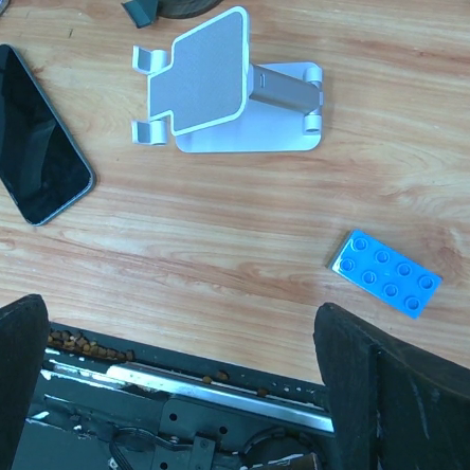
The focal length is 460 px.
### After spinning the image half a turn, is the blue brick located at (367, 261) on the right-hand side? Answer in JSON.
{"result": "no"}

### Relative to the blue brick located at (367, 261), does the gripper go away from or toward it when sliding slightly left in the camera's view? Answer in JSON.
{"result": "away from"}

